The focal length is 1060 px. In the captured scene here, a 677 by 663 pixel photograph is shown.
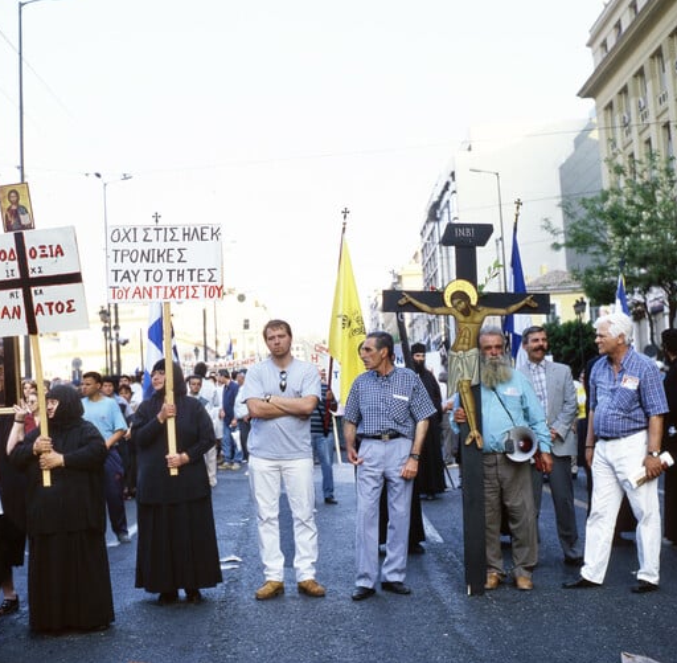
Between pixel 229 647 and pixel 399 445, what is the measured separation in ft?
7.67

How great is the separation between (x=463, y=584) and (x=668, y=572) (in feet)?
5.26

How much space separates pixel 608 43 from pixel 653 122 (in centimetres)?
732

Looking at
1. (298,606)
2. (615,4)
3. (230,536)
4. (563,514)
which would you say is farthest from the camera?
(615,4)

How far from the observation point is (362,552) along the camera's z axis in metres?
7.71

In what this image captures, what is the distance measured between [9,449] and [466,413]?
3.38 meters

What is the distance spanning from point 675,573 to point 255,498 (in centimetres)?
326

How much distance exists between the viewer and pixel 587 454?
8288mm

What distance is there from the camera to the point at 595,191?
62082mm

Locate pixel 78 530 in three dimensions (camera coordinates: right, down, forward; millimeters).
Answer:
(-1719, 1312, 6989)

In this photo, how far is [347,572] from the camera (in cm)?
877

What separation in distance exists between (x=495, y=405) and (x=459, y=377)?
1.28ft

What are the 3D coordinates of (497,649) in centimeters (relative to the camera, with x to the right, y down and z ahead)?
(90, 178, 594)

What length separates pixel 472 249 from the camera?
8269 millimetres

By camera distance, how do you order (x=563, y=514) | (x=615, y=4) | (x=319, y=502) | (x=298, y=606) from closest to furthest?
(x=298, y=606) < (x=563, y=514) < (x=319, y=502) < (x=615, y=4)

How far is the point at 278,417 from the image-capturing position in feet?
26.4

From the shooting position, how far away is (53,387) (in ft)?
24.0

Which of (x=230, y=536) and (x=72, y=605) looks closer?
(x=72, y=605)

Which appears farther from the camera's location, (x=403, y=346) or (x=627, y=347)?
(x=403, y=346)

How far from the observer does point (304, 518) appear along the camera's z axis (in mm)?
8033

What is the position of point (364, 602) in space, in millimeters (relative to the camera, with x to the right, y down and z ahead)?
(182, 1914, 7462)

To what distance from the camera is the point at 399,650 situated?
6.01 m

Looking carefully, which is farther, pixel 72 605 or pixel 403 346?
pixel 403 346
